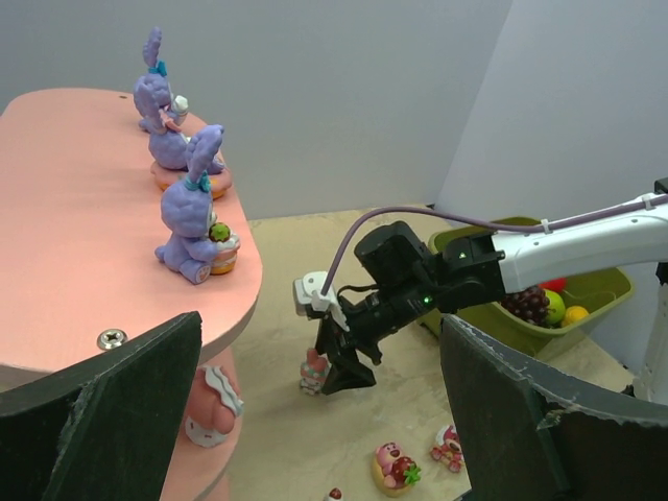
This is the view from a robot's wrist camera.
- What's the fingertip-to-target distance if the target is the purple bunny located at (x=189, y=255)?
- About 4.9 inches straight-line.
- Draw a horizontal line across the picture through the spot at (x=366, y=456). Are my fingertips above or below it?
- In the picture, the fingertips are above the spot at (x=366, y=456).
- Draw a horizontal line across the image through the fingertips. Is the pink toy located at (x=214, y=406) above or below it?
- In the image, the pink toy located at (x=214, y=406) is below the fingertips.
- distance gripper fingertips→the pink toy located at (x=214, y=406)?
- I'd put it at 7.9 inches.
